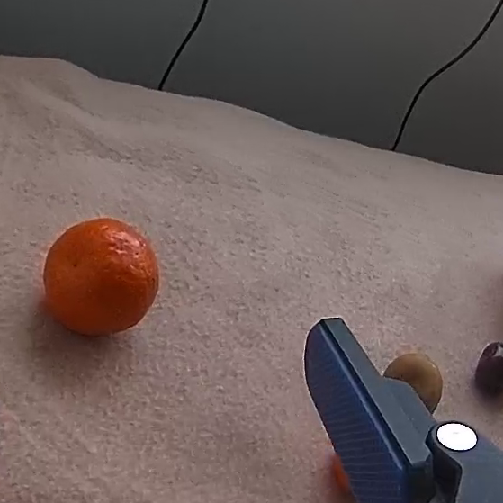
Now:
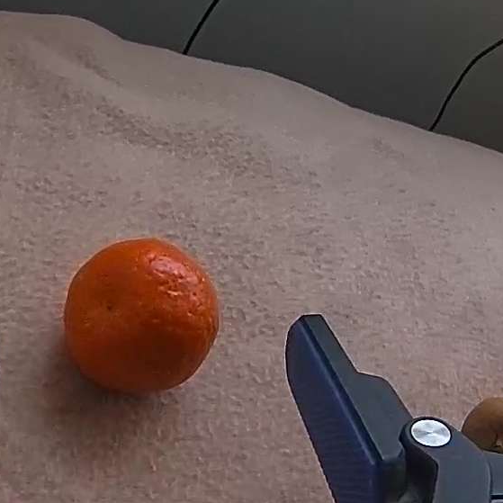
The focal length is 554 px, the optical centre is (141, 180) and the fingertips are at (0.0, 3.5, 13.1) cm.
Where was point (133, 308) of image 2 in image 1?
[91, 262]
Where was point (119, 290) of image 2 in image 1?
[81, 251]
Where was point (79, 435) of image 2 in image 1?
[53, 366]
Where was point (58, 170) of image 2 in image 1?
[42, 177]
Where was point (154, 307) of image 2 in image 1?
[106, 261]
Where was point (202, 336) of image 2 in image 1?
[143, 286]
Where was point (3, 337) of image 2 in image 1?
out of view
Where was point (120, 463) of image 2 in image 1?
[84, 389]
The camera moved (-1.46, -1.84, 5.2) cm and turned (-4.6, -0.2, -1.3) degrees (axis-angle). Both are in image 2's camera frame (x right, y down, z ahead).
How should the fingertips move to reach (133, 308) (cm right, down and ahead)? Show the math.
Same point in image 1: (91, 262)
Lens distortion: small
With the camera's turn undone = (91, 262) rotated by (4.6, 0.2, 1.3) degrees = (92, 216)
Shift in y = 216 - 308 = -92 px
Pixels from centre = 216 - 180 = 36 px
Depth = (focal length * move down - pixels from centre * move ahead) / shift = (554 * (-1.84) - 36 * 5.2) / (-92) = (-1019.36 - 187.2) / (-92) = -1206.56 / (-92) = 13.1 cm
Right of the camera = (x - centre x) * depth / focal length = (133 - 141) * 13.1 / 554 = -0.2 cm
Down from the camera = (y - centre y) * depth / focal length = (308 - 180) * 13.1 / 554 = 3.0 cm
From the fingertips = (right, down, depth) - fingertips = (-0.2, 3.0, 13.1) - (0.0, 3.5, 13.1) = (-0.2, -0.5, 0.0) cm
Would closing now pinch that exact spot? yes
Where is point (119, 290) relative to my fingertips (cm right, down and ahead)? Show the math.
Same point in image 1: (81, 251)
Lens distortion: small
With the camera's turn undone = (81, 251) rotated by (4.6, 0.2, 1.3) degrees = (82, 205)
Shift in y = 205 - 290 = -85 px
Pixels from centre = 205 - 180 = 25 px
Depth = (focal length * move down - pixels from centre * move ahead) / shift = (554 * (-1.84) - 25 * 5.2) / (-85) = (-1019.36 - 130) / (-85) = -1149.36 / (-85) = 13.5 cm
Right of the camera = (x - centre x) * depth / focal length = (119 - 141) * 13.5 / 554 = -0.5 cm
Down from the camera = (y - centre y) * depth / focal length = (290 - 180) * 13.5 / 554 = 2.7 cm
From the fingertips = (right, down, depth) - fingertips = (-0.5, 2.7, 13.5) - (0.0, 3.5, 13.1) = (-0.5, -0.8, 0.4) cm
Would closing now pinch that exact spot? maybe
